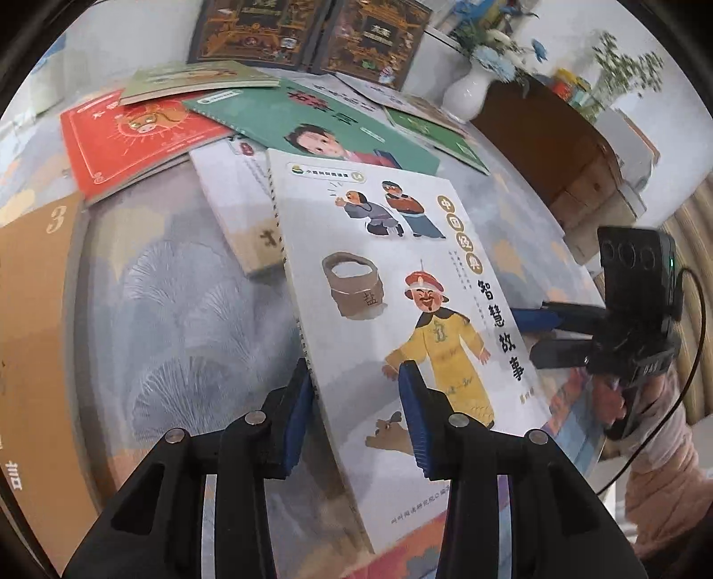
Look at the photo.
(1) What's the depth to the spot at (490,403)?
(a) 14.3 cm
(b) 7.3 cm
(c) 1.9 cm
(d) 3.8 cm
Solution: (a) 14.3 cm
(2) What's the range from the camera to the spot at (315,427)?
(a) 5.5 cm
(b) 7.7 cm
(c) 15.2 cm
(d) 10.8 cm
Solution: (d) 10.8 cm
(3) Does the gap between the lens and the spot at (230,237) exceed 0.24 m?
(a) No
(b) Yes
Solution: (a) No
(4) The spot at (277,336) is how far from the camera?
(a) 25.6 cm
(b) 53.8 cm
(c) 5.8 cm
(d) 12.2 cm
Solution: (d) 12.2 cm
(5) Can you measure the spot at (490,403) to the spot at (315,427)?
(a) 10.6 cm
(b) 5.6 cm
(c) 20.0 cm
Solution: (a) 10.6 cm
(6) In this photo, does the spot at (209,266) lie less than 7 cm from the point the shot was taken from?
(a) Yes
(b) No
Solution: (b) No
